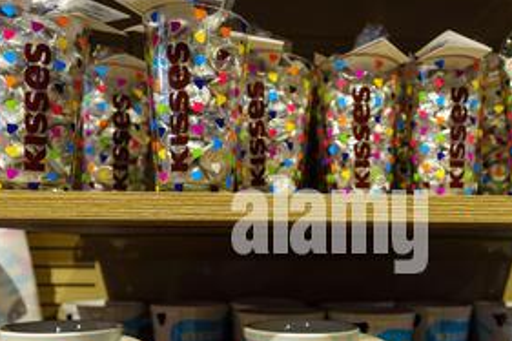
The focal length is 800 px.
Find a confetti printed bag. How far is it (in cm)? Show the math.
Position in the image: (28, 95)
Endpoints: (20, 8), (33, 188)
Size in pixels = sqrt((33 - 20)^2 + (188 - 8)^2) = 180 px
True size: about 14.0 cm
Depth = focal length * true size / size in pixels = 800 * 14.0 / 180 = 62.2 cm
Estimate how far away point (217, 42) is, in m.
0.63
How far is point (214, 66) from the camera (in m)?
0.63
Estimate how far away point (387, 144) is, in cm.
69.9
